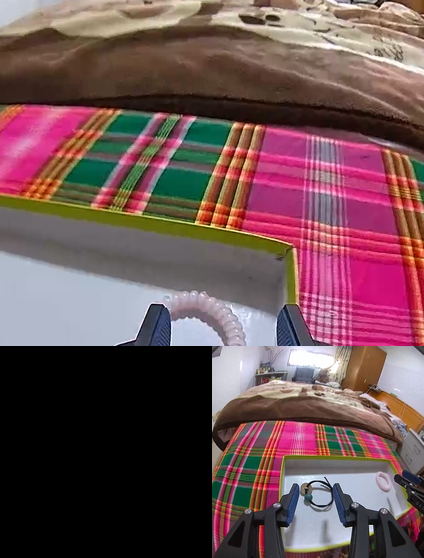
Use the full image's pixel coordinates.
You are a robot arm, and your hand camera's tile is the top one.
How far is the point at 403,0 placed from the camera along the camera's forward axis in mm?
1889

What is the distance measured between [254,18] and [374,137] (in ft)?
1.717

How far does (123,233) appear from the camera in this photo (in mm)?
185

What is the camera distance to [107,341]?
153 millimetres

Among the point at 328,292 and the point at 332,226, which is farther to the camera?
the point at 332,226

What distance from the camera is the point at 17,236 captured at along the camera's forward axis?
202mm

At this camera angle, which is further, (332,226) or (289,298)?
(332,226)

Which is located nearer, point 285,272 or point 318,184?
point 285,272

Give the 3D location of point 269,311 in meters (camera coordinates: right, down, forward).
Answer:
(0.031, 0.072, 0.170)

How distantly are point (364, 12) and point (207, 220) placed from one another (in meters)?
1.234

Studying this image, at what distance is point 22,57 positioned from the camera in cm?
66.8

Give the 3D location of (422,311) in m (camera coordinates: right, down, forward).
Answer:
(0.128, 0.079, 0.168)

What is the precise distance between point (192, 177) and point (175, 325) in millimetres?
123

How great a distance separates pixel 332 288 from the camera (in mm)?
184

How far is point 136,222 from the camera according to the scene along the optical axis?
0.183m

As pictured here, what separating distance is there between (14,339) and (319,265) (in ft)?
0.600

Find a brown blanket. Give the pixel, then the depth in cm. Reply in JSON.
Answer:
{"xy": [224, 64], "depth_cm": 63.7}

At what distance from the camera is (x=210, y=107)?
60.1cm
